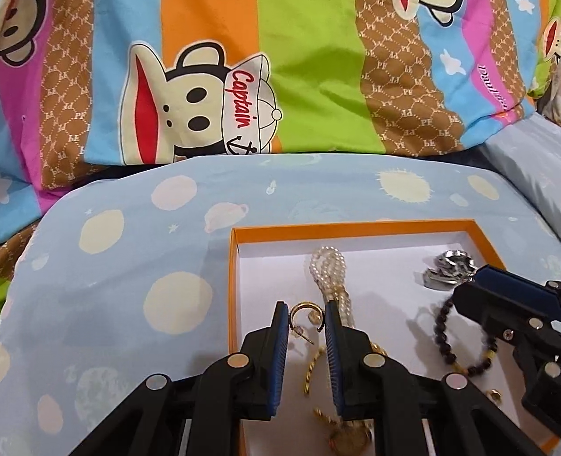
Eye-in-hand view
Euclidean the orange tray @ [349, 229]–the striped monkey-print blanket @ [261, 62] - 25 centimetres
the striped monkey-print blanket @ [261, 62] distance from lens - 30 centimetres
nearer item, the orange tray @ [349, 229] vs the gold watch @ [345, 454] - the gold watch
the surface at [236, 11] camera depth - 27 centimetres
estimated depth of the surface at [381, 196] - 26 centimetres
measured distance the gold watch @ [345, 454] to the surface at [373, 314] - 10 centimetres
